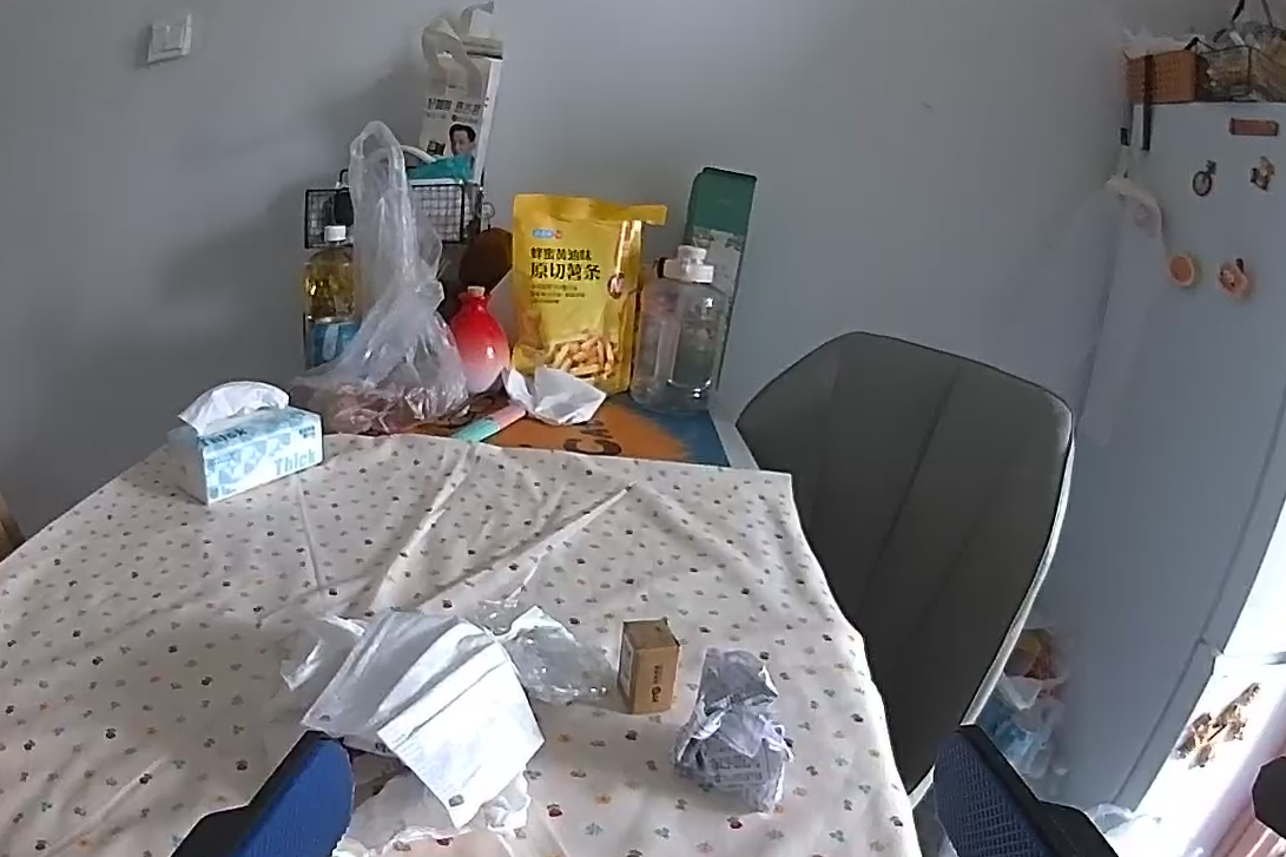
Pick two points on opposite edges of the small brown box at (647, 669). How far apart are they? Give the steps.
Real span ~ 5.4 cm
Opposite edges: (643, 713), (652, 620)
Span in pixels = sqrt((652 - 643)**2 + (713 - 620)**2) = 93 px
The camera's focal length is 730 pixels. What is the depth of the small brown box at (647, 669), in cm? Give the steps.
Depth = focal length * real span / span in pixels = 730 * 5.4 / 93 = 42.4 cm
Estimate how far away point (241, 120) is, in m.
1.003
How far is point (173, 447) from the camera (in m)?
0.589
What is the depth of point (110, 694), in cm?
34.5
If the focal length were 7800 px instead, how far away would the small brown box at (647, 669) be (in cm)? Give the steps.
Depth = focal length * real span / span in pixels = 7800 * 5.4 / 93 = 452.9 cm
